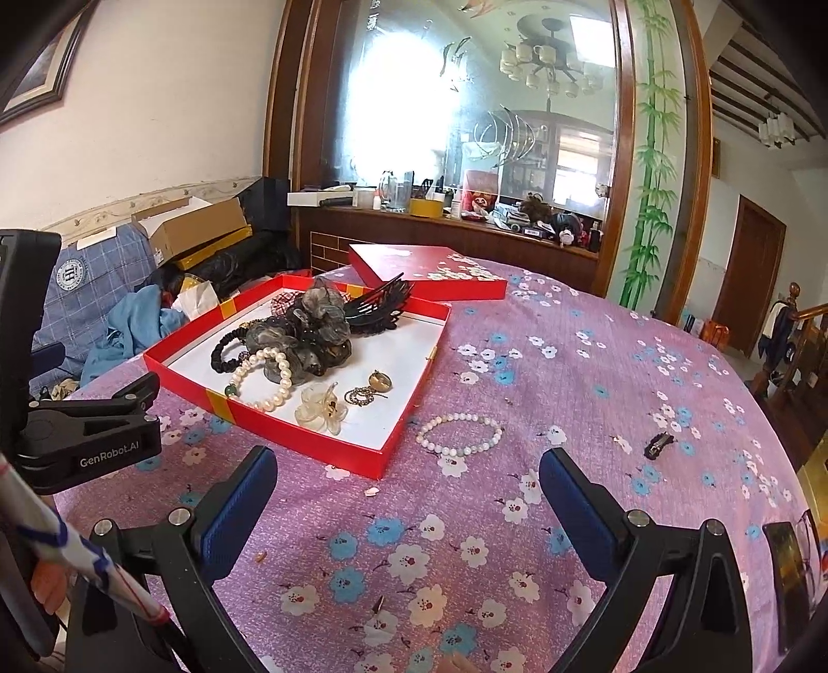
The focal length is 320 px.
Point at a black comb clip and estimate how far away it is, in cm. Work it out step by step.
Location: (380, 306)
Edge pixels: (372, 289), (392, 329)
Size in the image = √((392 − 372)² + (329 − 289)²) = 45 px
Actual size ≈ 5.4 cm
Distance from the camera = focal length × actual size / size in the image = 320 × 5.4 / 45 = 38.4 cm
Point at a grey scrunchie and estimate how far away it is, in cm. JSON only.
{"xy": [306, 331], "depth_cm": 29.4}
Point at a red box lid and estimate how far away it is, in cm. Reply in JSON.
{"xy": [429, 272], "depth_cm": 51.6}
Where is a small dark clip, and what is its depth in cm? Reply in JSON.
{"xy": [659, 443], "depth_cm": 23.7}
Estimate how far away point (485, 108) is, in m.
0.83
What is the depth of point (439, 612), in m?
0.13
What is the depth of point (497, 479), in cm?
21.2
